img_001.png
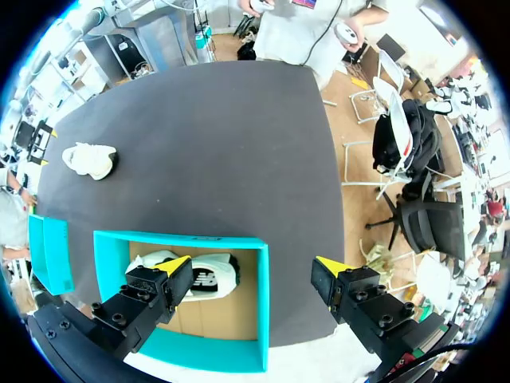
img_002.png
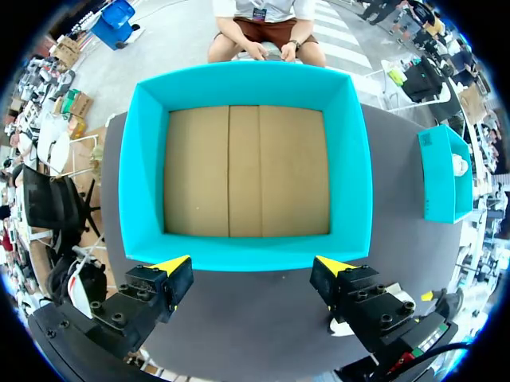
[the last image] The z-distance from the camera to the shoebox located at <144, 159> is 25.5 cm.
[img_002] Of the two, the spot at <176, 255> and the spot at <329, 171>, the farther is the spot at <329, 171>.
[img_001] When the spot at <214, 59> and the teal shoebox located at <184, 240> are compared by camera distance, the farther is the spot at <214, 59>.
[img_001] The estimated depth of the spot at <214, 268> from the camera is 28.7 cm.
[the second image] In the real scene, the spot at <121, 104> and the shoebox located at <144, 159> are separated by 159.1 cm, point to point.
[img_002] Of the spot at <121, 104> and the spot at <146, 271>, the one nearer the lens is the spot at <146, 271>.
